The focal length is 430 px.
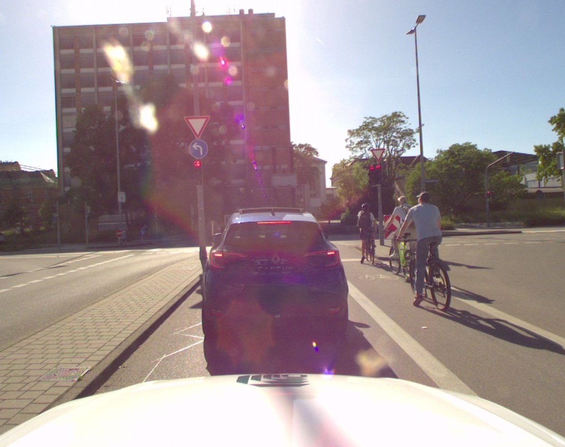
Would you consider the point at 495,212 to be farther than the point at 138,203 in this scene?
No

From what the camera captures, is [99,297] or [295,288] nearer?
[295,288]

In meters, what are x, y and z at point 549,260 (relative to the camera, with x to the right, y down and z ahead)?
(7.32, 0.98, 12.30)

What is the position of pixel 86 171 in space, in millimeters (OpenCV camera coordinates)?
(-24063, -6233, 51680)

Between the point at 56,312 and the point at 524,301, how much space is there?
765cm

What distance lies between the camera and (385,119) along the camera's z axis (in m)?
67.5

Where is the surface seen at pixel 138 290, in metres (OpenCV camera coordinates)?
(-2.76, 1.24, 8.15)

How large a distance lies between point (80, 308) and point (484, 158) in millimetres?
41983

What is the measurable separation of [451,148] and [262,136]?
1598 inches

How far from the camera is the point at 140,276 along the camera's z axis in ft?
35.6

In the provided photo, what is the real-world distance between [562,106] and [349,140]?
29.4 metres

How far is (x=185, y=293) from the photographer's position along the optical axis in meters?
7.79

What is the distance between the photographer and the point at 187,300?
754cm

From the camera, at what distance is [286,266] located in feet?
16.4

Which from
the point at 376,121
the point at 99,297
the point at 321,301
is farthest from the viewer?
the point at 376,121

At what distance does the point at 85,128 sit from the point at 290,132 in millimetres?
39332

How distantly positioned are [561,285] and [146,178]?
45938mm

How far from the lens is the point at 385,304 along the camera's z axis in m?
7.32

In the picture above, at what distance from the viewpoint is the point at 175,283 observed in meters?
8.83

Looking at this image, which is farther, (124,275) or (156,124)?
(156,124)

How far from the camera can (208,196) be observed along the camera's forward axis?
172 ft

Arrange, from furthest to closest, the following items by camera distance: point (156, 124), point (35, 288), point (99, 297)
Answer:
point (156, 124) > point (35, 288) > point (99, 297)

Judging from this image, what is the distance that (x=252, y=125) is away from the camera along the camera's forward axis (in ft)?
260
